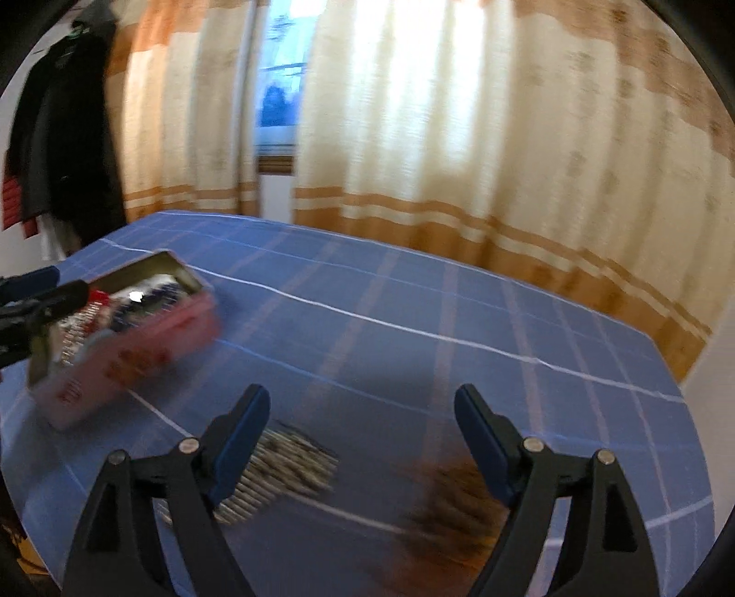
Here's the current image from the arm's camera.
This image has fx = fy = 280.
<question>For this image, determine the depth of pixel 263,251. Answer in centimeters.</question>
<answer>I'd estimate 38.5 cm.</answer>
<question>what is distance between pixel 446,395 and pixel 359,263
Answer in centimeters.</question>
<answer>My estimate is 22.4 cm.</answer>
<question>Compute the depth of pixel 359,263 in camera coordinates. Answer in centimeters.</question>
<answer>Its depth is about 37.7 cm.</answer>
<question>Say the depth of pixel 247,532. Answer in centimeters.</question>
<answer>11.0 cm, roughly.</answer>
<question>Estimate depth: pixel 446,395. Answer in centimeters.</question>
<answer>Looks like 21.0 cm.</answer>
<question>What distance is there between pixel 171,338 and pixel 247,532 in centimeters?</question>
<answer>~15.6 cm</answer>
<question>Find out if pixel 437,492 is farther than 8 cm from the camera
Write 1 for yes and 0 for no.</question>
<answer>1</answer>
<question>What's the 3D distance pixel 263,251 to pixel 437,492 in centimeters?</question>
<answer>It comes to 36.5 cm.</answer>
